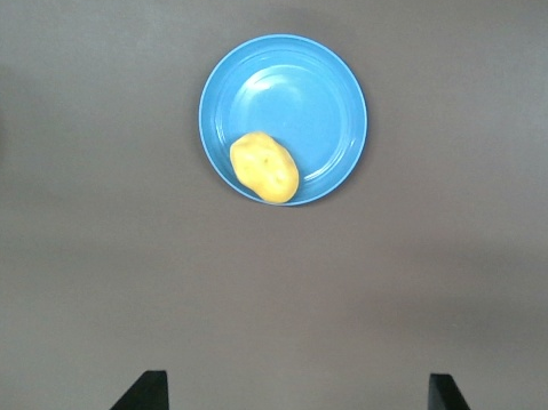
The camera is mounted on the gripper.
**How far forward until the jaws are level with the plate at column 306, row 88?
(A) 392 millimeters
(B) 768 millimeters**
A

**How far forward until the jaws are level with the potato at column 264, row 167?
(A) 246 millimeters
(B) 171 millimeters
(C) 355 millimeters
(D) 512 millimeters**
C

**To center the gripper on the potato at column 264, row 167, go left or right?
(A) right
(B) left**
B

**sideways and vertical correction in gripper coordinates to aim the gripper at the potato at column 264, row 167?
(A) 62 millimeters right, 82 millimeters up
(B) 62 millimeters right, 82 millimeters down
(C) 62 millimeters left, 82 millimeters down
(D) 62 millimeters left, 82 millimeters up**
D

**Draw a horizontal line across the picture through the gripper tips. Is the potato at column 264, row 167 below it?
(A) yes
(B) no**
B

